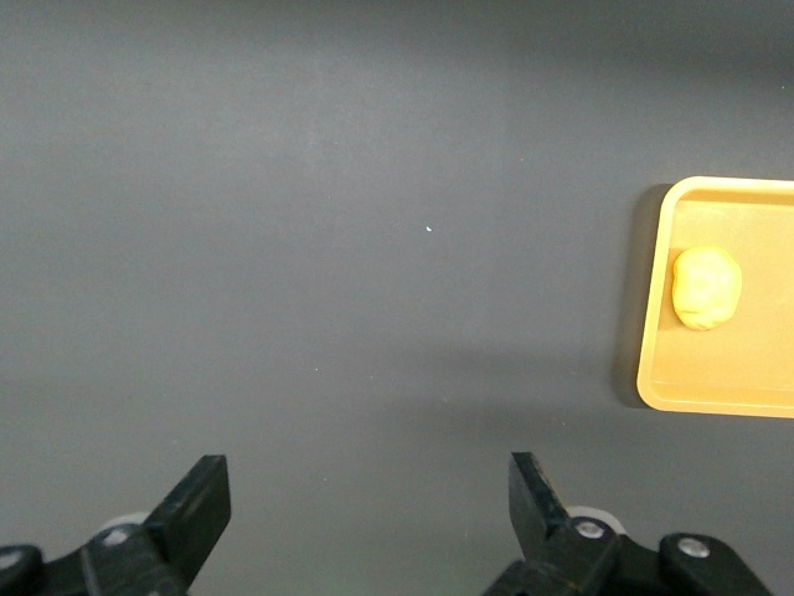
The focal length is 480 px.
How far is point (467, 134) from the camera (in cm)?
52.9
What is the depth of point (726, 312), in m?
0.507
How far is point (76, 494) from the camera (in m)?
0.616
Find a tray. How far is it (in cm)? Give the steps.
Pixel: (728, 369)
Edges: (714, 413), (727, 178)
Span in pixels = √((727 − 714)² + (413 − 178)²) = 235 px
Actual span ≈ 26.2 cm
Depth = focal length × actual span / span in pixels = 480 × 26.2 / 235 = 53.5 cm
